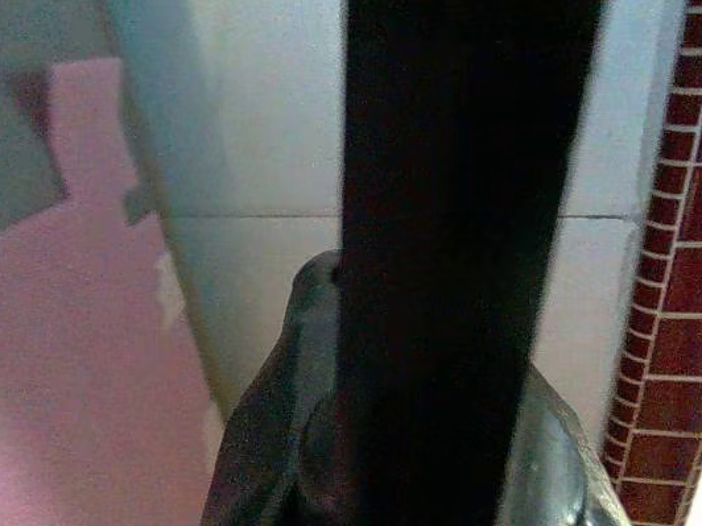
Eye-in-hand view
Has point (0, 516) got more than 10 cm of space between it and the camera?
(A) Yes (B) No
A
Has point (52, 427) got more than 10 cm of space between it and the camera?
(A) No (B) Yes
B
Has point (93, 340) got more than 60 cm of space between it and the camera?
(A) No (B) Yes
A
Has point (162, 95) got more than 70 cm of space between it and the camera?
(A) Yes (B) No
B
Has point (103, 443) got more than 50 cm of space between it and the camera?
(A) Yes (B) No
B
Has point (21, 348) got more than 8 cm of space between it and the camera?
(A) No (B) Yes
B
